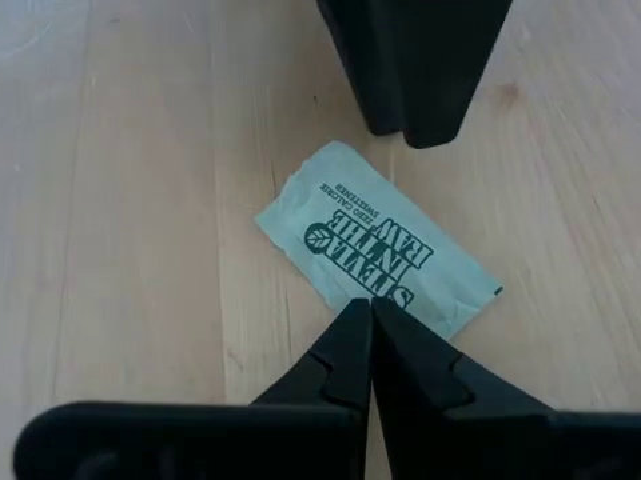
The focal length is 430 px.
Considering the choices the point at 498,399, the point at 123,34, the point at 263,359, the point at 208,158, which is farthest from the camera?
the point at 123,34

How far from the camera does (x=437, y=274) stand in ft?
0.363

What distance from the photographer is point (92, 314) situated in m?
0.117

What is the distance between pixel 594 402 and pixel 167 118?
5.56 inches

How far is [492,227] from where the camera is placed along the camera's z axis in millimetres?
115

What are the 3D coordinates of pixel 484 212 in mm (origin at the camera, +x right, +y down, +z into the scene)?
(44, -7, 117)

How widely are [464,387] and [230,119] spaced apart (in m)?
0.106

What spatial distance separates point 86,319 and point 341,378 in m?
0.084

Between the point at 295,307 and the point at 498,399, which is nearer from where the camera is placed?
the point at 498,399

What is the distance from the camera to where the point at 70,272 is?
0.121m

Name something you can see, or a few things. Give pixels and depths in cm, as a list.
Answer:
- white Stevia packet (373, 240): 11.5 cm

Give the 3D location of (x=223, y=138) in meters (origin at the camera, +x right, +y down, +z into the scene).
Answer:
(-0.030, -0.031, 0.133)

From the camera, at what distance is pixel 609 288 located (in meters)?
0.108

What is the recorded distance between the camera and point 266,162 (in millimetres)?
129

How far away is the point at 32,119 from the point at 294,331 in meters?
0.114

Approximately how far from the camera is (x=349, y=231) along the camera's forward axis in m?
0.117

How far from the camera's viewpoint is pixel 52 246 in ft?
0.410
